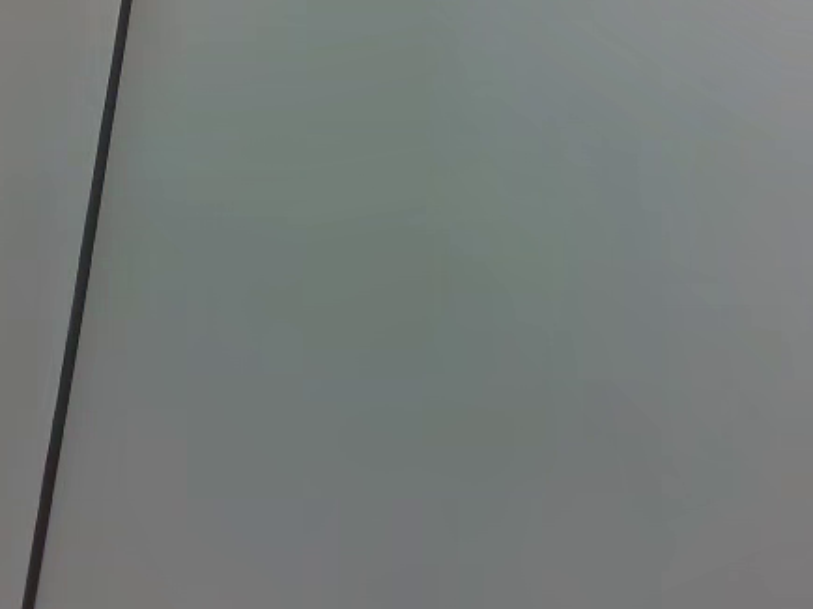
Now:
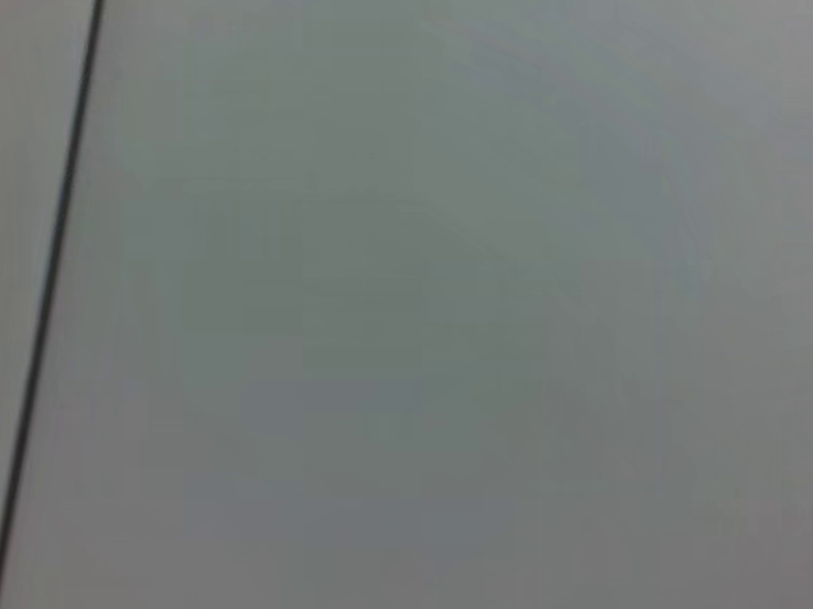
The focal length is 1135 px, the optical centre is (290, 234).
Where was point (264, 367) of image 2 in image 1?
[301, 398]
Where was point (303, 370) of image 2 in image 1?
[342, 402]
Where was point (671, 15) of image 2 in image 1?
[722, 30]
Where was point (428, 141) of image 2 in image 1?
[470, 161]
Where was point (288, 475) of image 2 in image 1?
[328, 512]
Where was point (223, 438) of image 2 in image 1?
[259, 473]
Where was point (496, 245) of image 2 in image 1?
[542, 270]
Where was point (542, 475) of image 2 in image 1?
[595, 512]
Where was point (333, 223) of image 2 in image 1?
[372, 247]
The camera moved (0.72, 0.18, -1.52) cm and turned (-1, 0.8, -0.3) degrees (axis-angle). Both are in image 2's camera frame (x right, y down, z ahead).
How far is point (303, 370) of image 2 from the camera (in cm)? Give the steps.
Same point in image 1: (342, 402)
Lens distortion: small
With the camera's turn undone = (342, 402) rotated by (1, -0.8, 0.3) degrees = (325, 382)
Parallax in x = 325 - 303 = 22 px
Pixels from centre = 325 - 290 = 35 px
Depth = (focal length * move right - pixels from centre * move ahead) / parallax = (1135 * 0.72 - 35 * (-1.52)) / 22 = (817.2 - (-53.2)) / 22 = 870.4 / 22 = 39.6 cm
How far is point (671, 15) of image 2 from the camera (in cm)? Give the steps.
Same point in image 1: (722, 30)
Lens distortion: small
With the camera's turn undone = (722, 30) rotated by (1, -0.8, 0.3) degrees = (706, 13)
Parallax in x = 706 - 671 = 35 px
Pixels from centre = 706 - 290 = 416 px
Depth = (focal length * move right - pixels from centre * move ahead) / parallax = (1135 * 0.72 - 416 * (-1.52)) / 35 = (817.2 - (-632.32)) / 35 = 1449.52 / 35 = 41.4 cm
